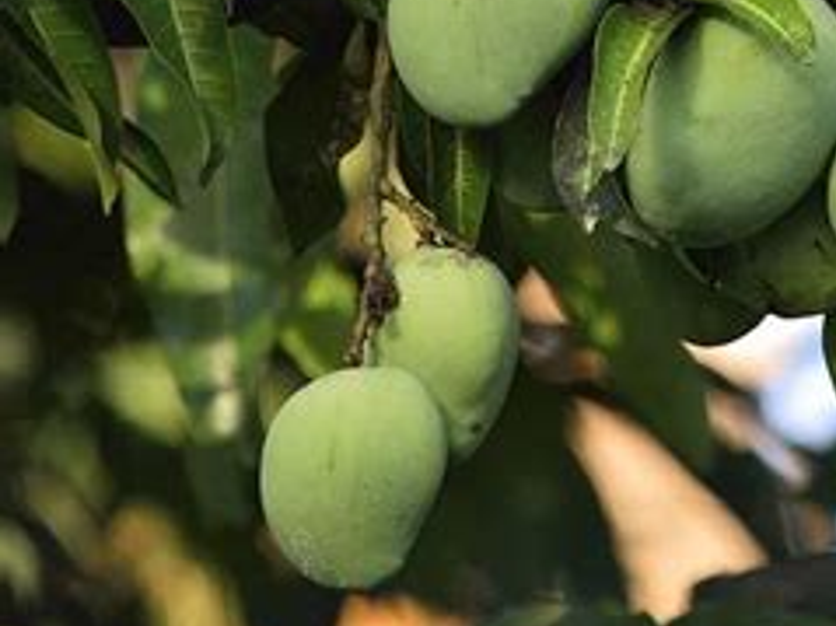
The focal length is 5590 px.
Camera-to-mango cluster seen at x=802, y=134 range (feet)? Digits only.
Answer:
6.3
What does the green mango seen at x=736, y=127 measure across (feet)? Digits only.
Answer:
0.2
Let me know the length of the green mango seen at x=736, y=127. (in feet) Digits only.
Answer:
0.3
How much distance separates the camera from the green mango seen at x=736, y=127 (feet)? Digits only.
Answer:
6.3
